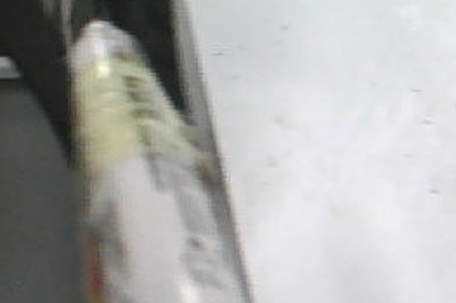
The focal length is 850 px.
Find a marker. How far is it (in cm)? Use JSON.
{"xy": [163, 284], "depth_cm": 13.1}
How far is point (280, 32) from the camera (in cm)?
35.9
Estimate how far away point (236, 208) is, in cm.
33.2
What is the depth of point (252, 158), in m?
0.339
